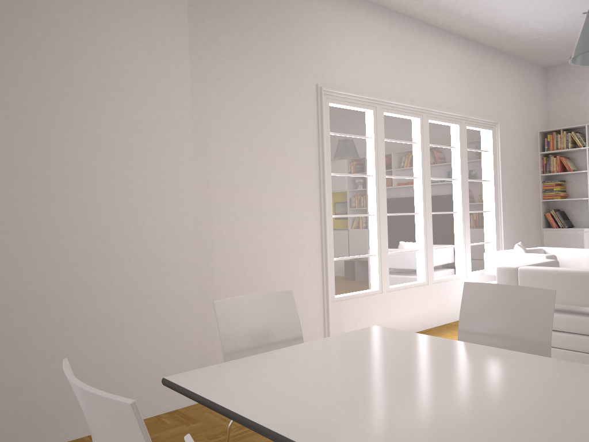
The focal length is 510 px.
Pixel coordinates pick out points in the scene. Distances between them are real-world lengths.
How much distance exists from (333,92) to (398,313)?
240 centimetres

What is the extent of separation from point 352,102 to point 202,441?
3351mm

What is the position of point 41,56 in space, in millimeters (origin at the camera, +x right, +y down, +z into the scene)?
(-1502, -910, 3023)

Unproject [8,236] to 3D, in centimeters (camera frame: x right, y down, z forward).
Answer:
(-162, 15, 289)

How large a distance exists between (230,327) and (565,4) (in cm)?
526

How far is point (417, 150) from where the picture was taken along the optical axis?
579 cm

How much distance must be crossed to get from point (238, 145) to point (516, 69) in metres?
5.01

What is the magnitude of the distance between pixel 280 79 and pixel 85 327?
256cm

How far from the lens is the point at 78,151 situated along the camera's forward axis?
10.3ft

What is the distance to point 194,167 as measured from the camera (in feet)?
12.7

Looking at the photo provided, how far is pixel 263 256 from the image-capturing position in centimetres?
427

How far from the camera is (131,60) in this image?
338 centimetres

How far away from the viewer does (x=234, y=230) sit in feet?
13.4

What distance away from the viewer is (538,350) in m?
2.37

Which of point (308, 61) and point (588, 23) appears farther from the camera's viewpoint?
point (308, 61)

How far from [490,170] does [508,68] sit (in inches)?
60.0

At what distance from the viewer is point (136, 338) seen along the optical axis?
3350mm

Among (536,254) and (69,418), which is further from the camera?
(536,254)

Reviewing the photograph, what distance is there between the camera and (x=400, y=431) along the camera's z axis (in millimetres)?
1359

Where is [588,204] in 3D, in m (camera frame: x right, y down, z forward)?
(4.13, -0.09, 7.16)

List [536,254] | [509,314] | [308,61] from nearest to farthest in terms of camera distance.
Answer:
[509,314] → [308,61] → [536,254]

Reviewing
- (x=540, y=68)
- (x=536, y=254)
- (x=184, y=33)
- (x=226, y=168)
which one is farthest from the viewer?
(x=540, y=68)

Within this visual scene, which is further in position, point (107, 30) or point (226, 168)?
point (226, 168)
